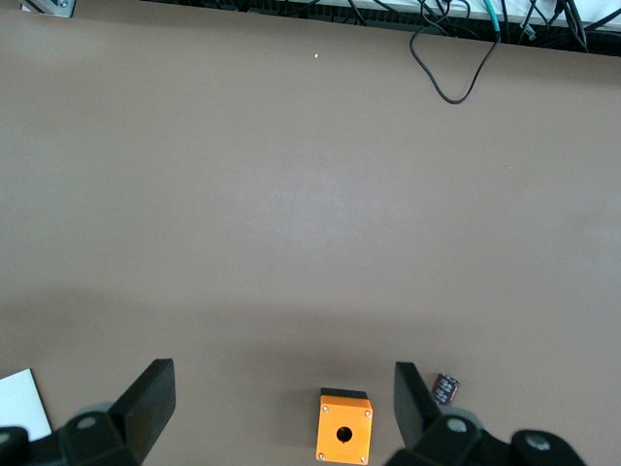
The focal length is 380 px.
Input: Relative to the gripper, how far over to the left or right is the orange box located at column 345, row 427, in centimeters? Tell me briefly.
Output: From here, 6.0 cm to the right.
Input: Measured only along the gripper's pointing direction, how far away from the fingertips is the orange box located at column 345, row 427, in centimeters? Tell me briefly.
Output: 33.4 cm more.
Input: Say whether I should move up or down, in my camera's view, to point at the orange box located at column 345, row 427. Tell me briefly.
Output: It's down.
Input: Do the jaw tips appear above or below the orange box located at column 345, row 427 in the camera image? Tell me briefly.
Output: In the camera image, the jaw tips are above the orange box located at column 345, row 427.
